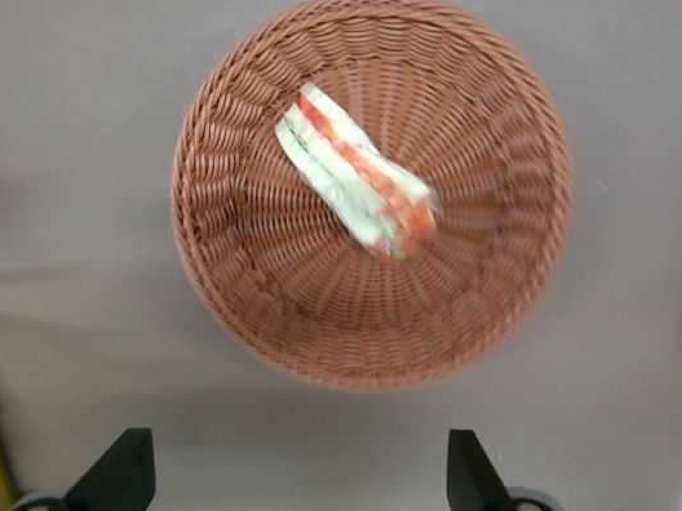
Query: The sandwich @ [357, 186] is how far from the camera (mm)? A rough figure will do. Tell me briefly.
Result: Looks like 335mm.
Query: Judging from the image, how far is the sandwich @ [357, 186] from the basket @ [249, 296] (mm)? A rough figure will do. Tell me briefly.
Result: ~140mm
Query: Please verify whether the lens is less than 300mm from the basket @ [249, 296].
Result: No
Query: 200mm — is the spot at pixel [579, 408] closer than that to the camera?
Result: No
